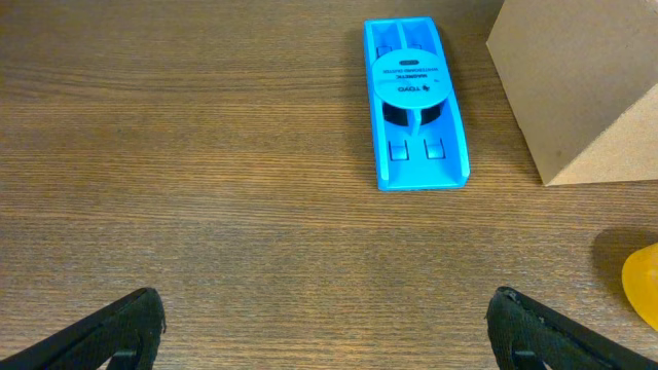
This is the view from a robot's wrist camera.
[INFO] range to the point at (x=471, y=305) (cm): 17.3
[INFO] closest to lens, the point at (x=496, y=154) or the point at (x=620, y=300): point at (x=620, y=300)
[INFO] the point at (x=109, y=355) depth value (cm): 7.2
